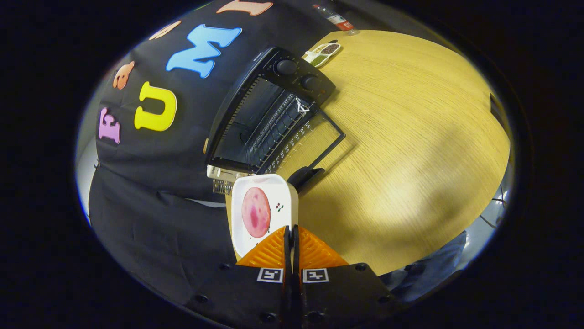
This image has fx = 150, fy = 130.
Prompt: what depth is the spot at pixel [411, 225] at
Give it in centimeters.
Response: 14.5 cm.

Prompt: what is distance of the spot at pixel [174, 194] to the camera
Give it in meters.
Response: 0.859 m.

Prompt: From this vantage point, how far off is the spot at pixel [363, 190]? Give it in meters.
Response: 0.215 m.

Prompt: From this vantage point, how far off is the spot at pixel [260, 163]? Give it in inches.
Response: 15.2 in.

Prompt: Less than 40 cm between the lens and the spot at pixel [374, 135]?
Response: Yes.

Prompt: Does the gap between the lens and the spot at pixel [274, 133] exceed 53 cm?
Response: No.

